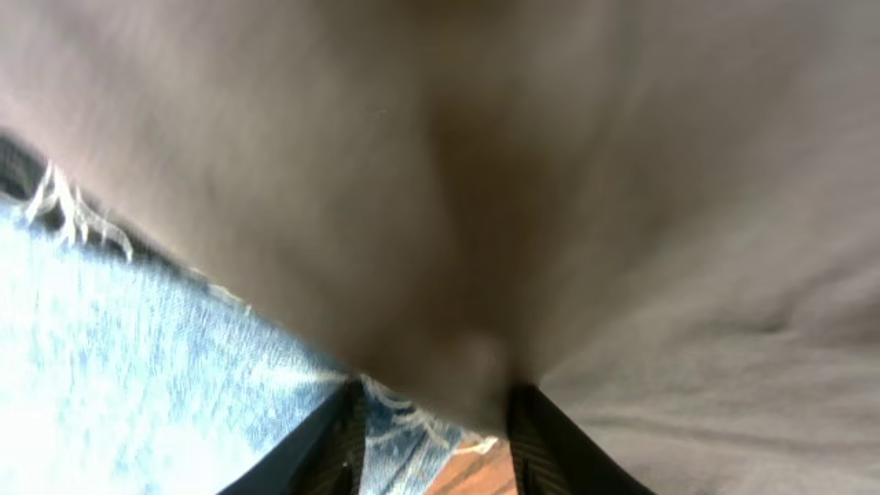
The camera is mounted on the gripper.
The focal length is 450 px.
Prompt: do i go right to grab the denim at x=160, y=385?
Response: No.

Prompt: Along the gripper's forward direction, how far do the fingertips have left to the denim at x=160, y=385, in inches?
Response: Close to 0.5 in.

